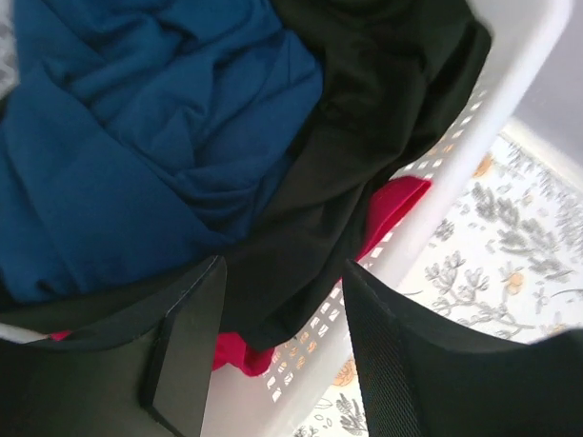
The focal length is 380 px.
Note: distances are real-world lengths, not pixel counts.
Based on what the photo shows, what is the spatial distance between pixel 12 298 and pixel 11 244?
2.6 cm

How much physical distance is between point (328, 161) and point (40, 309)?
157 mm

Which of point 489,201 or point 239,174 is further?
point 489,201

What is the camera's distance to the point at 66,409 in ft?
0.162

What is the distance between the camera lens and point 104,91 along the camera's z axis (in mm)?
197

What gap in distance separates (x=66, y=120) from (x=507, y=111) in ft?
0.764

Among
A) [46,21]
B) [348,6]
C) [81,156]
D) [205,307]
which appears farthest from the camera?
[348,6]

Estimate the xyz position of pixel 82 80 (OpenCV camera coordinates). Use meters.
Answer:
(-0.112, -0.074, 0.196)

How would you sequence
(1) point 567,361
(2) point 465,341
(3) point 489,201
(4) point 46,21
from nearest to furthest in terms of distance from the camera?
(1) point 567,361 < (2) point 465,341 < (4) point 46,21 < (3) point 489,201

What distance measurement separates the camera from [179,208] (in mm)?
170

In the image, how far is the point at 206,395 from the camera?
0.385 feet

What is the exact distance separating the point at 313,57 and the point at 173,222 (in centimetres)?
12.8

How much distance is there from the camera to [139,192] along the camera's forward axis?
169 millimetres

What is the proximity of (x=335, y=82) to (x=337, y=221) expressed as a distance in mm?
87

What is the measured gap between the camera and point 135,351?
6.4 centimetres

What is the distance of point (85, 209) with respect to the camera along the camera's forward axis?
0.165m

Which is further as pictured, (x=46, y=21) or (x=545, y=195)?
(x=545, y=195)

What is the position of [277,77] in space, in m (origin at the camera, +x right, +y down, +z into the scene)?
(-0.008, -0.079, 0.209)

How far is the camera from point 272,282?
184 mm

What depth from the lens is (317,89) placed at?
21.9 cm

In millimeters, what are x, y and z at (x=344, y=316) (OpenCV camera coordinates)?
(28, 51, 195)

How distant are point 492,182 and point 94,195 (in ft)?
0.969

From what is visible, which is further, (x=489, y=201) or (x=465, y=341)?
(x=489, y=201)
